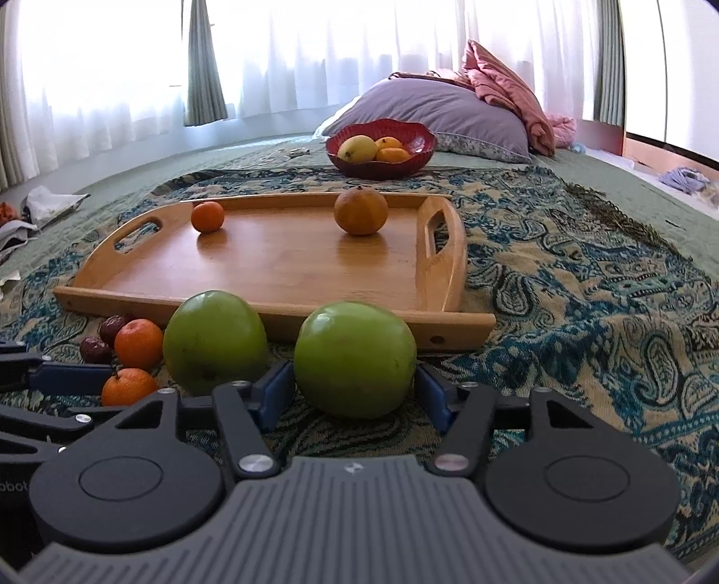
The point at (152, 412) vs the green apple at (355, 360): is the first one nearer the camera? Yes or no? Answer: Yes.
Calculate the distance from the green apple at (355, 360) to the point at (432, 3). [cm] A rough figure will do. Just the number. Answer: 180
Quick one: depth of the point at (263, 409), in cm? A rough figure will do. Just the number. Answer: 9
How far away from the viewer does the point at (432, 3) sit, in cm? A rough figure will do. Just the number. Answer: 118
Checking: how far is the point at (252, 183) from my camera right now, in cm? A rough figure will do. Just the number. Answer: 58
From the camera, how far is the point at (195, 96), in cm? A rough figure will do. Just the number. Answer: 143
